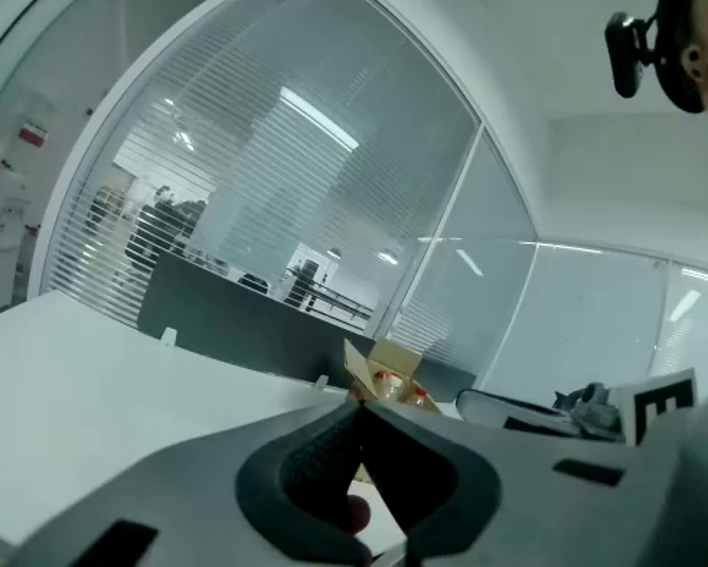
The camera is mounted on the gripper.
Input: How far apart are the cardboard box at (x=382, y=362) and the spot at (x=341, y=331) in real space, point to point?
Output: 19.1 centimetres
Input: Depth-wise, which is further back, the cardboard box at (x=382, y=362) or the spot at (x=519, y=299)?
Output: the spot at (x=519, y=299)
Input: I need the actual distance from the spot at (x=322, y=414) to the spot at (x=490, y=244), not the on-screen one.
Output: 151.5 centimetres
